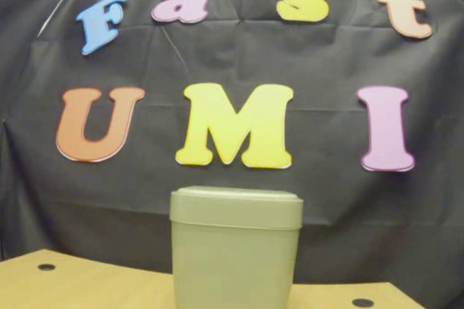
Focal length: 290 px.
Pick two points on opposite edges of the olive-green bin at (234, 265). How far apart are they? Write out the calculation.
Real size: about 19.0 cm
Edges: (172, 264), (294, 271)
Size in pixels = sqrt((294 - 172)^2 + (271 - 264)^2) = 122 px
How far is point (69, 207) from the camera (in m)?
0.815
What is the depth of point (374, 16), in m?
0.797
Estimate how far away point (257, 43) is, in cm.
86.8
